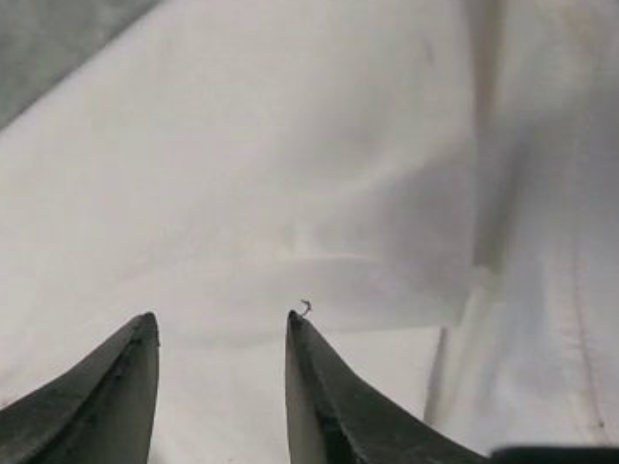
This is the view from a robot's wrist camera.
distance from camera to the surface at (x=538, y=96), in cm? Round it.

around 15 centimeters

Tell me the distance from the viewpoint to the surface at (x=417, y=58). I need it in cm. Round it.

around 16 centimeters

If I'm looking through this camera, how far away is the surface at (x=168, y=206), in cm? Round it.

around 21 centimeters

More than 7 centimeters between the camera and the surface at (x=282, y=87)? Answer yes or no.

yes

